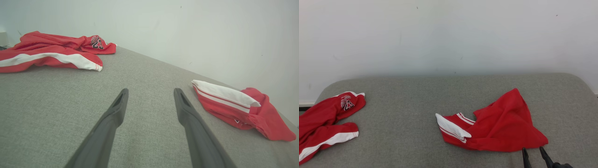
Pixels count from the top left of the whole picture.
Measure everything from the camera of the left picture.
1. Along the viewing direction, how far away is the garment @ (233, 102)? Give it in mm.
256 mm
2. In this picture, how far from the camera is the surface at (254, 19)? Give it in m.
0.555 m
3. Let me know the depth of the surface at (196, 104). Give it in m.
0.299 m
